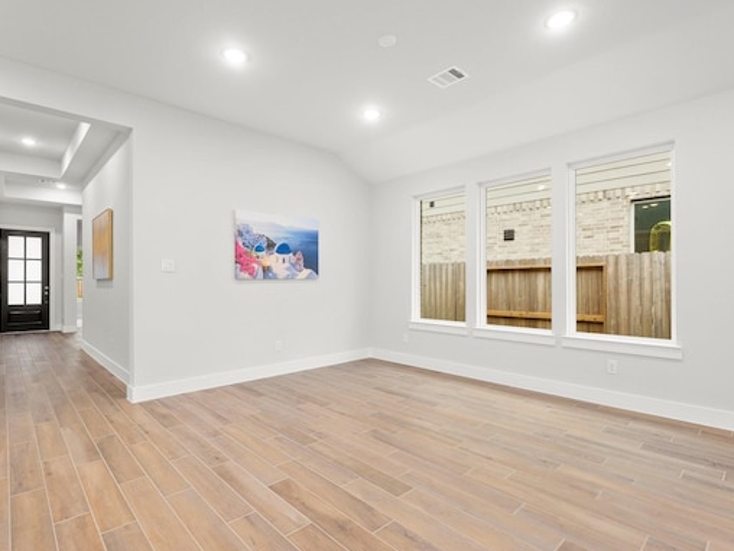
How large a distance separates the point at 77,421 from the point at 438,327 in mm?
3787

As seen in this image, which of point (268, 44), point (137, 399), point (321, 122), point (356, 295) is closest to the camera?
point (268, 44)

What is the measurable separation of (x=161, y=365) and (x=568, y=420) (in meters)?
3.72

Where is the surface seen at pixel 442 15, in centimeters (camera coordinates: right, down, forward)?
(50, -171, 268)

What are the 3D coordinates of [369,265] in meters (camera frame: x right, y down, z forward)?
(0.03, -0.15, 6.05)

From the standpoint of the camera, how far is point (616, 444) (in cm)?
281

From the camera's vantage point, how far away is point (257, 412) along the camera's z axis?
349 centimetres

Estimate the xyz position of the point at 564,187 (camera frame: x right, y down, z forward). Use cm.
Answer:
(198, -88, 407)

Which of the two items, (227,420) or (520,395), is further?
(520,395)

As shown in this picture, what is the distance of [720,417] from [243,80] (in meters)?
4.73

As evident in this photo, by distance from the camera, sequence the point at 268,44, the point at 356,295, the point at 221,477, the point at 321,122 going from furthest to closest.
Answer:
the point at 356,295, the point at 321,122, the point at 268,44, the point at 221,477

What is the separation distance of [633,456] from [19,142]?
7989 mm

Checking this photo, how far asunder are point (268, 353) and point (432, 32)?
3.64 m

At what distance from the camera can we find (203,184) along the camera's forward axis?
14.0ft

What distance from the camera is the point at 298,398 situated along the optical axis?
3.91 meters

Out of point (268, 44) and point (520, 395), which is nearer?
point (268, 44)

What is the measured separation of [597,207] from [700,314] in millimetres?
1758

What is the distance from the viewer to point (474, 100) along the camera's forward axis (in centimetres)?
393

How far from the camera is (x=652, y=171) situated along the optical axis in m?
4.09

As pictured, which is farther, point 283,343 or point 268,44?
point 283,343

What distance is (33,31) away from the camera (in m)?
2.85

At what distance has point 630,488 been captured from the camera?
7.32ft

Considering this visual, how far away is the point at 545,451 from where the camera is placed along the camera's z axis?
2695mm
